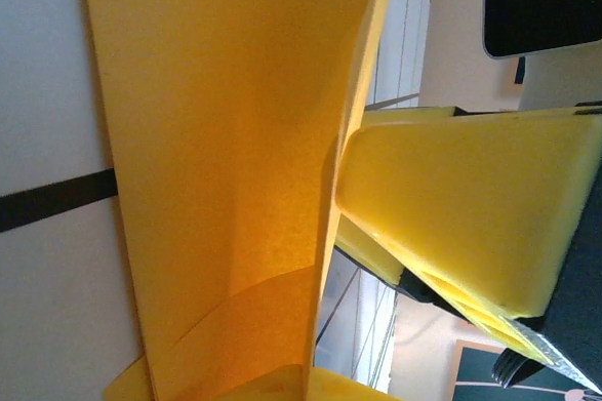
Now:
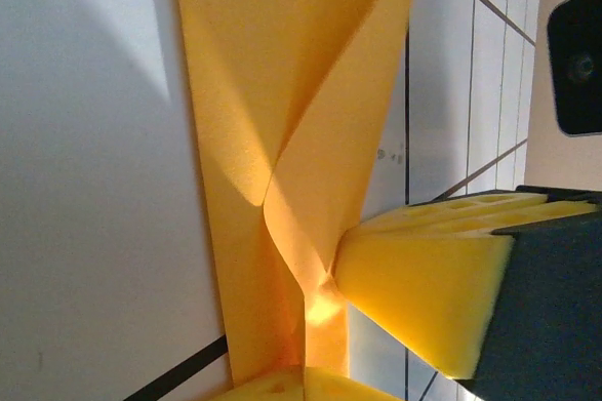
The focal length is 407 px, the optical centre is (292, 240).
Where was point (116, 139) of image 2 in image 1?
out of view
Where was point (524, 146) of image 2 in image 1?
[416, 100]
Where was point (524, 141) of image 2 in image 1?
[417, 94]
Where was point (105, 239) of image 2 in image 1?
out of view
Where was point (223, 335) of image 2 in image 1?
[110, 169]
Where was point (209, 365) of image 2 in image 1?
[90, 206]
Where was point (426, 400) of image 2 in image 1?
[331, 325]
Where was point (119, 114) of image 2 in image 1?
out of view
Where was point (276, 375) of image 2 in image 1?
on the gripper
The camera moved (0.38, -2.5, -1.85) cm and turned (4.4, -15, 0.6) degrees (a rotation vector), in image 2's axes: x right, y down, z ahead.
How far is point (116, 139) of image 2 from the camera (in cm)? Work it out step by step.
Same point in image 1: out of view, so can't triangulate
Depth by eye ~ 6.0 cm
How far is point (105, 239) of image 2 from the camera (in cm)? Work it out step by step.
Same point in image 1: out of view, so can't triangulate
Depth by eye ~ 6.0 cm
